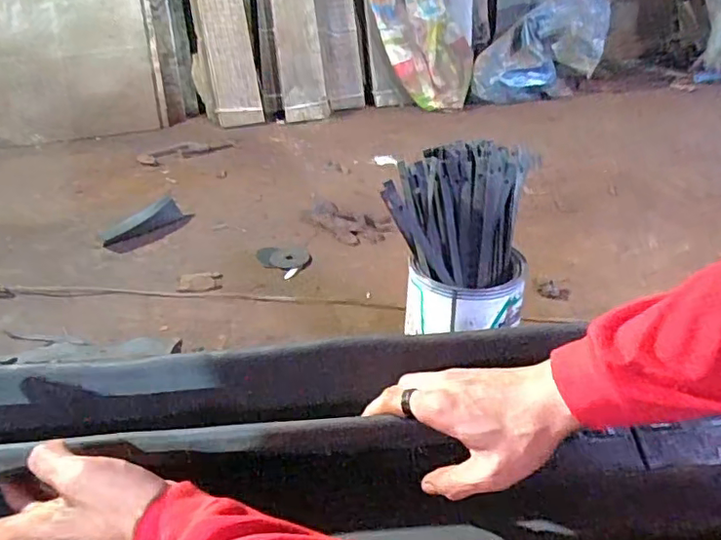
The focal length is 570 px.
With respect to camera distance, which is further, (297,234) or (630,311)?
(297,234)

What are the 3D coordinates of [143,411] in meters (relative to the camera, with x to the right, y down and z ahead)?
(-0.180, 0.118, 0.461)

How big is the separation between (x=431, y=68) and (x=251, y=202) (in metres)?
0.99

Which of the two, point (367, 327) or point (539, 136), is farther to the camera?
point (539, 136)

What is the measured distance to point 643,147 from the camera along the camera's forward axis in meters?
1.83

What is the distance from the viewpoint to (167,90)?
6.765ft

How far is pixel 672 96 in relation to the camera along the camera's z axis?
217.2 cm

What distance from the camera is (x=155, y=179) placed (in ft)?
5.28

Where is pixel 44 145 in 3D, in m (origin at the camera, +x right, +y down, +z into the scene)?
(-1.103, -0.434, 1.913)

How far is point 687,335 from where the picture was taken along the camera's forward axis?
34.0 cm

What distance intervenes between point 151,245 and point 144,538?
1031 mm

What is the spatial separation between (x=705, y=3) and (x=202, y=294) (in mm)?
2406

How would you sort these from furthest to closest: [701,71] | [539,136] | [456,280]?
[701,71] → [539,136] → [456,280]

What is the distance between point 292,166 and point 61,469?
1364mm

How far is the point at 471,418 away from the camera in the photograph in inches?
14.96

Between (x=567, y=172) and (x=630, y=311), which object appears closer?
(x=630, y=311)

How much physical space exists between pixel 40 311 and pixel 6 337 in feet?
0.27

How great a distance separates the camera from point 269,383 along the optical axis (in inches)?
18.71

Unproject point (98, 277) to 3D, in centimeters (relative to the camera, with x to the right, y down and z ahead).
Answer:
(-55.6, 1.6, 116.9)

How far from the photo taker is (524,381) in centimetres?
38.8

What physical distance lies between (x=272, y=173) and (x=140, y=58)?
809mm

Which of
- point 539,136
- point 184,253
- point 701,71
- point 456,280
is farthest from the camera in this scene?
point 701,71

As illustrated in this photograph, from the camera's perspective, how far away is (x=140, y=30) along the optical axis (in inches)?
76.11
